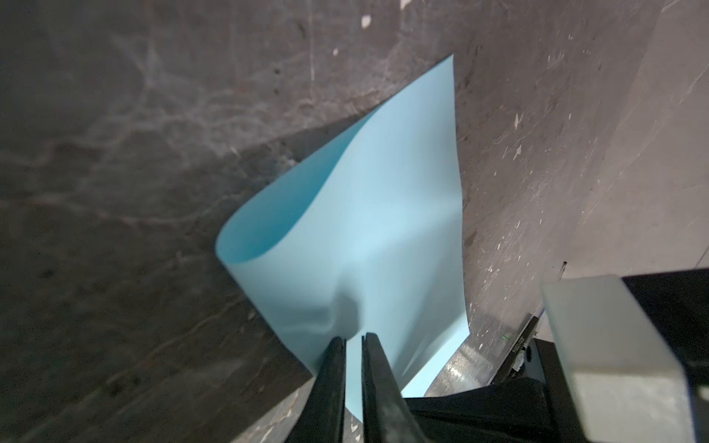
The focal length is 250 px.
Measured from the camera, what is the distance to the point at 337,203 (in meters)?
0.074

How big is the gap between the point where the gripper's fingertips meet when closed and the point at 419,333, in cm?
6.4

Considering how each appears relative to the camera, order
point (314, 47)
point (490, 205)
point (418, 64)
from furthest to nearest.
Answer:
point (490, 205) > point (418, 64) > point (314, 47)

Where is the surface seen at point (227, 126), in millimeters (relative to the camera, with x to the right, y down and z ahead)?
(-25, -16, 50)

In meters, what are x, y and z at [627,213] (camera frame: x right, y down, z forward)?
(0.580, 0.008, 0.525)

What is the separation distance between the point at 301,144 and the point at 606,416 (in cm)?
9.9

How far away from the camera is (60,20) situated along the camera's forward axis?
0.109 feet

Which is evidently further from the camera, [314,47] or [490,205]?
[490,205]

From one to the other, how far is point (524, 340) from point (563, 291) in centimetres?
49.8

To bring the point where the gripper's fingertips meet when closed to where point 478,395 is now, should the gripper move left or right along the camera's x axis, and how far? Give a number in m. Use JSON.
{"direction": "right", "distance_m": 0.062}

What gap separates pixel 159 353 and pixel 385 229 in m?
0.070

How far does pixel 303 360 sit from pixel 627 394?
8.5cm

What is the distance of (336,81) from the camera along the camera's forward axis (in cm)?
6.2

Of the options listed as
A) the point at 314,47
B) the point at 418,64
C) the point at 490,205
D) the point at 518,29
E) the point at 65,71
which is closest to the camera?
the point at 65,71

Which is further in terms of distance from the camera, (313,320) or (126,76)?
(313,320)

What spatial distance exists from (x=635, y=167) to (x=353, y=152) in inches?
27.94

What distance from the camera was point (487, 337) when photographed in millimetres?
278

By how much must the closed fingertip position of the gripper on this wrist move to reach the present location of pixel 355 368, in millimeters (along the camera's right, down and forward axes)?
(2, 14, 15)

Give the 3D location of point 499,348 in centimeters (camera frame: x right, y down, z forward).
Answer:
(20.5, 18.2, 34.9)

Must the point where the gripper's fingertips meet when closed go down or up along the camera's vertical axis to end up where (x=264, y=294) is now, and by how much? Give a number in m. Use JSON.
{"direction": "up", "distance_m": 0.030}

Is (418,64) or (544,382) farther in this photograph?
(544,382)

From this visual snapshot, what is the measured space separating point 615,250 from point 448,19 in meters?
0.744

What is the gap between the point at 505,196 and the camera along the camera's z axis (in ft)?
0.559

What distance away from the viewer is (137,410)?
0.180 ft

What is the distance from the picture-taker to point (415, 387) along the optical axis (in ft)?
0.552

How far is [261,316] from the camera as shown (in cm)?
6.9

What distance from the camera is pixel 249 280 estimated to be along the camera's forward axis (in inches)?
2.47
